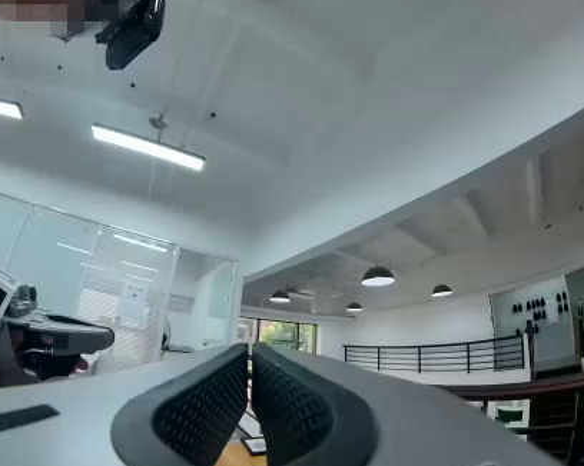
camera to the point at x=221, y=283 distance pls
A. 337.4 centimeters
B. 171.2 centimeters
A.
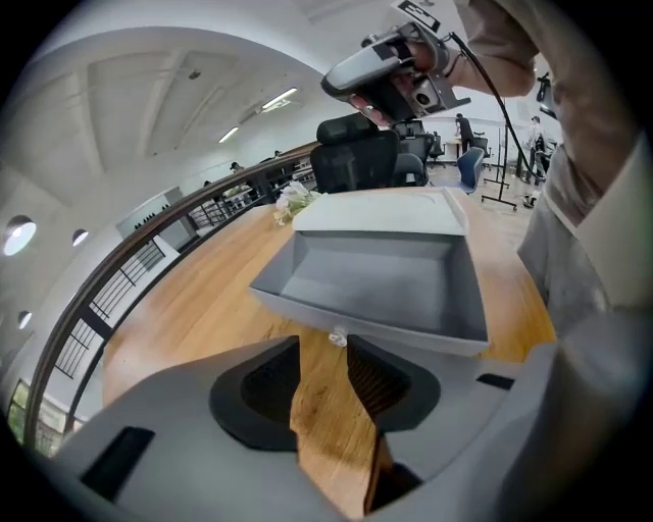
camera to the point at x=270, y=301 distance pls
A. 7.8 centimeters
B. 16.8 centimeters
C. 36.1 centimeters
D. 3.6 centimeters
B.
